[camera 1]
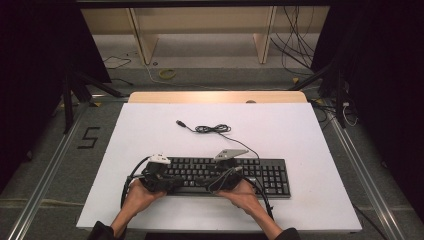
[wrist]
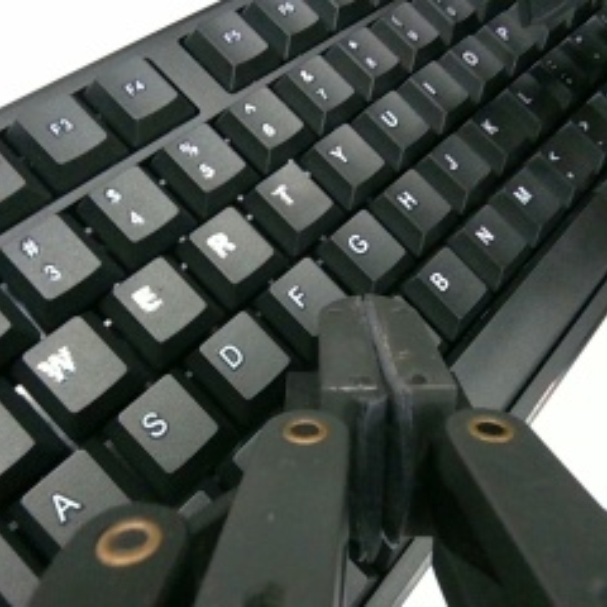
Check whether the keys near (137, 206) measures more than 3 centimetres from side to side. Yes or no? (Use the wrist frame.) no
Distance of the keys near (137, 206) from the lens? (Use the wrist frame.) approximately 10.8 centimetres
